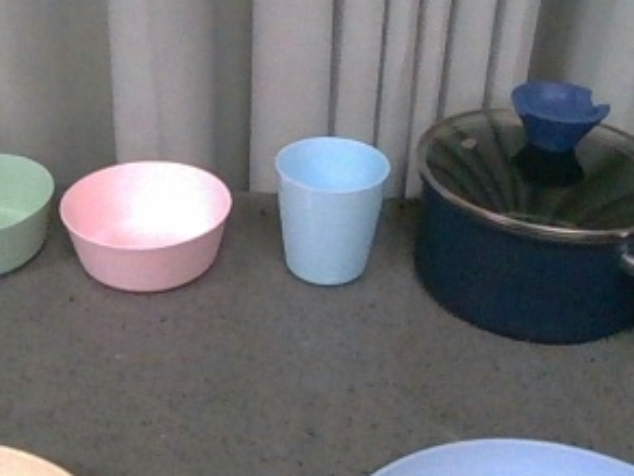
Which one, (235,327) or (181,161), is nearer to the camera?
(235,327)

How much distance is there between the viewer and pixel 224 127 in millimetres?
694

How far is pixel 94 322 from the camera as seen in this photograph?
547 mm

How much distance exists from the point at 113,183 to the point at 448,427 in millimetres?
302

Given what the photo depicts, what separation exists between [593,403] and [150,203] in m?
0.332

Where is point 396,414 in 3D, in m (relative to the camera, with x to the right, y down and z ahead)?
(0.044, 0.099, 0.496)

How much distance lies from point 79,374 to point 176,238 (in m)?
0.153

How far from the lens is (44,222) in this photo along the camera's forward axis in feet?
1.986

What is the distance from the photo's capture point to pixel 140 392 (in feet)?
1.625

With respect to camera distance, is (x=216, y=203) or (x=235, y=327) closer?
(x=235, y=327)

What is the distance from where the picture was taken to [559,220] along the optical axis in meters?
0.516

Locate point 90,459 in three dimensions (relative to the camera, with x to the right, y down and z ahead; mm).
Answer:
(-120, 117, 451)

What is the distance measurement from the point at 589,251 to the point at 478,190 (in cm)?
7.4

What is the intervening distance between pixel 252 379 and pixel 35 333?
0.143 m

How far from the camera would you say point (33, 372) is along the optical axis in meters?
0.504

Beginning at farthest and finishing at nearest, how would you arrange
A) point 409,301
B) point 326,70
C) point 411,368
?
1. point 326,70
2. point 409,301
3. point 411,368

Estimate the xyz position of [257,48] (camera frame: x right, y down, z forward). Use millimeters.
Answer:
(-45, -142, 644)

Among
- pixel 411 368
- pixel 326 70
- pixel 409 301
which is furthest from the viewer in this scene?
pixel 326 70

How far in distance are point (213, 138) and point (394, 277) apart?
19.2 cm

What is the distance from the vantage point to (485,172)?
0.559 metres

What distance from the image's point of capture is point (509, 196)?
0.535 m

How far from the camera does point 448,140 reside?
59.3 cm
